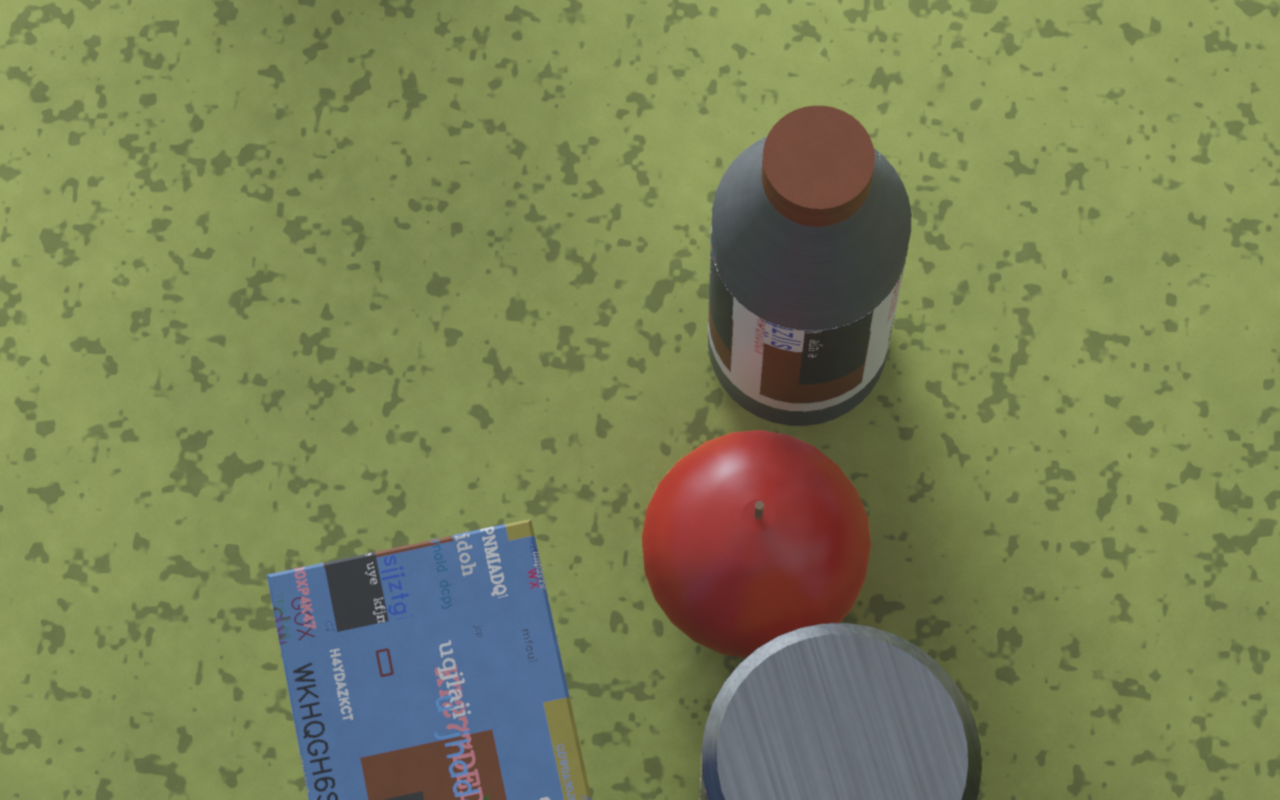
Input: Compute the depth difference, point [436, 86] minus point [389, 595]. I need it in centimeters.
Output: 35.5
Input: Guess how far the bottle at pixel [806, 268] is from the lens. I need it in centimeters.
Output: 84.5
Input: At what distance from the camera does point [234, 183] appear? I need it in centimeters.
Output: 98.1
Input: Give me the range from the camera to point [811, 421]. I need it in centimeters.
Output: 95.0
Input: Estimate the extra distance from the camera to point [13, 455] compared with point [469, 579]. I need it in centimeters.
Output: 31.6
